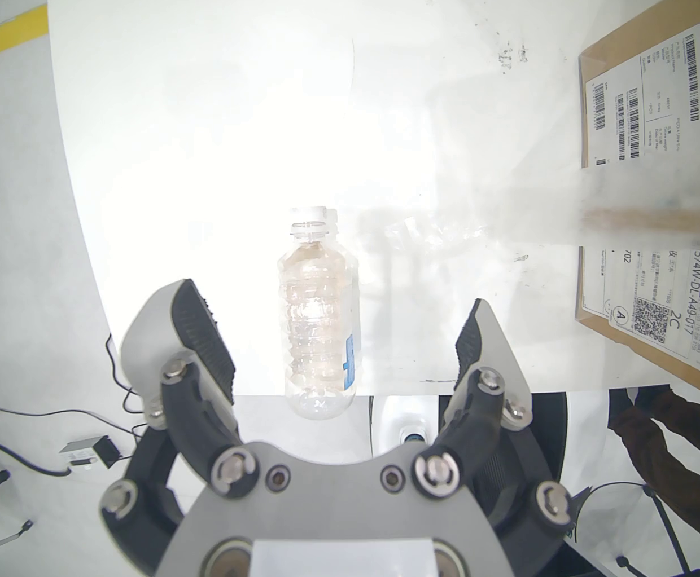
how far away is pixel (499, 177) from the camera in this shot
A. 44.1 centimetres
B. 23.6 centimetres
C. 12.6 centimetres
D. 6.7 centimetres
B

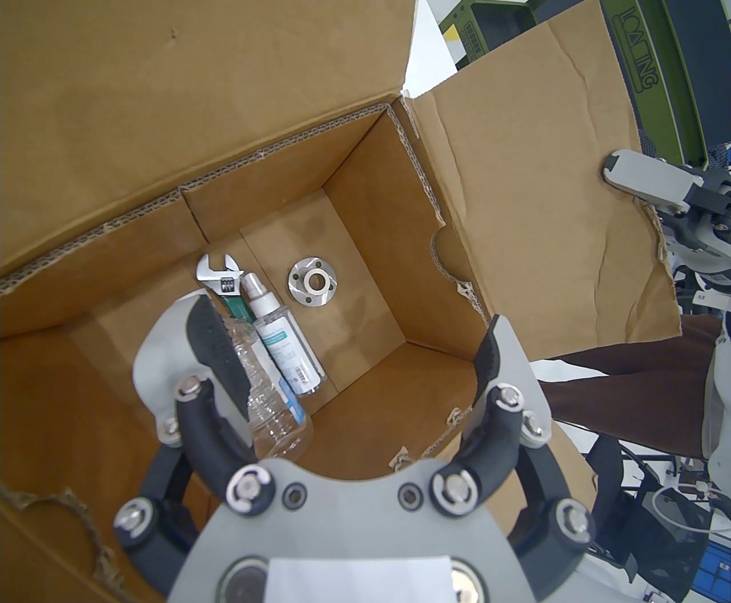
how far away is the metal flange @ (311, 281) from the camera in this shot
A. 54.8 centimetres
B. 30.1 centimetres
B

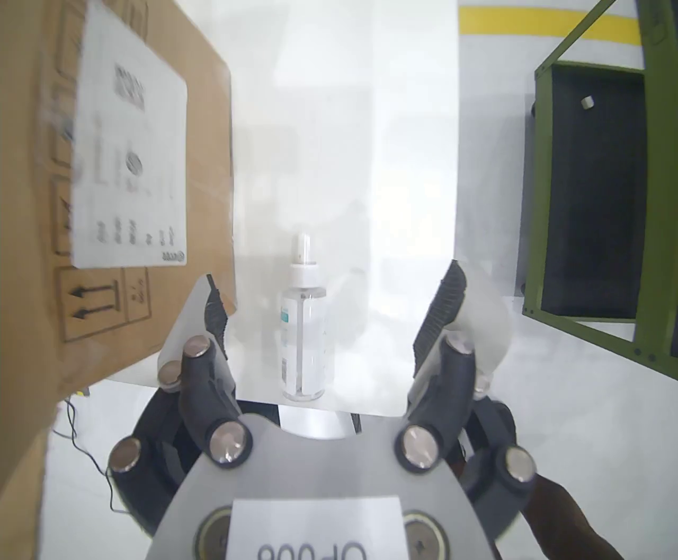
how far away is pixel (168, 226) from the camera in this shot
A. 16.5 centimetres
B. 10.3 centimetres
A

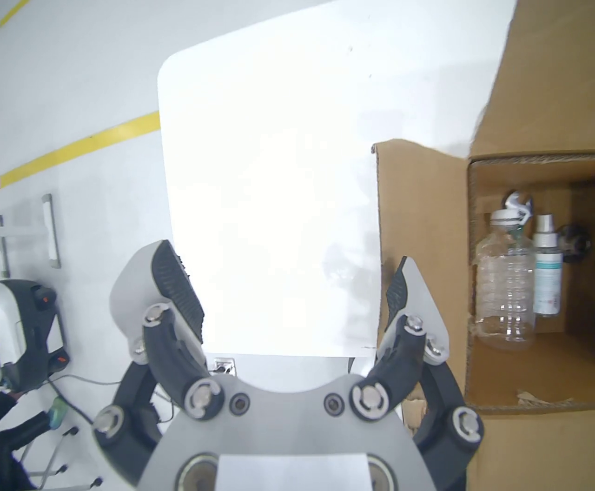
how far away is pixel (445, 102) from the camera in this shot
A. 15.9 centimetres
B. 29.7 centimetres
B

